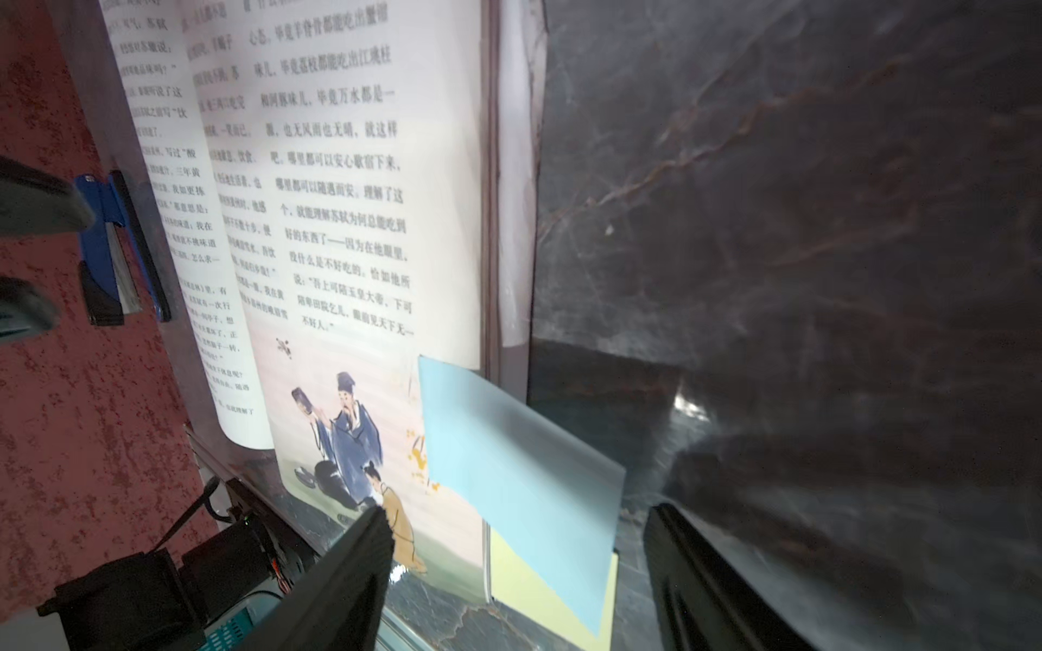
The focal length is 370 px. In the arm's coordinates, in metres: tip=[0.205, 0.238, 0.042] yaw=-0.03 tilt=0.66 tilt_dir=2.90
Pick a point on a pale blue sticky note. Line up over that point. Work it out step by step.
Pale blue sticky note: pixel (507, 479)
Spot straight below the gripper: (579, 455)
Error right in the picture ≈ -0.022 m
Error up in the picture ≈ -0.013 m
Picture right, in the arm's axes = (cos(yaw), sin(yaw)) = (cos(-0.03), sin(-0.03)) = (1.000, -0.030)
Picture up, in the arm's axes = (-sin(yaw), cos(yaw)) = (0.030, 1.000)
Move = error right × picture right + error up × picture up = -0.022 × (1.000, -0.030) + (-0.013) × (0.030, 1.000) = (-0.022, -0.012) m
Target = tip + move = (0.205, 0.238) + (-0.022, -0.012) = (0.183, 0.226) m
Length of the move = √((-0.022)² + (-0.012)²) = 0.025 m
Already lined up (within 0.02 m)? 0.025 ≥ 0.02, so no
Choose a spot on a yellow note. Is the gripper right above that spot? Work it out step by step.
Yellow note: pixel (541, 586)
Spot straight below the gripper: (579, 455)
Error right in the picture ≈ -0.010 m
Error up in the picture ≈ -0.061 m
Picture right, in the arm's axes = (cos(yaw), sin(yaw)) = (cos(-0.03), sin(-0.03)) = (1.000, -0.030)
Picture up, in the arm's axes = (-sin(yaw), cos(yaw)) = (0.030, 1.000)
Move = error right × picture right + error up × picture up = -0.010 × (1.000, -0.030) + (-0.061) × (0.030, 1.000) = (-0.012, -0.061) m
Target = tip + move = (0.205, 0.238) + (-0.012, -0.061) = (0.193, 0.177) m
Length of the move = √((-0.012)² + (-0.061)²) = 0.062 m
Lined up (within 0.02 m)? 0.062 ≥ 0.02, so no
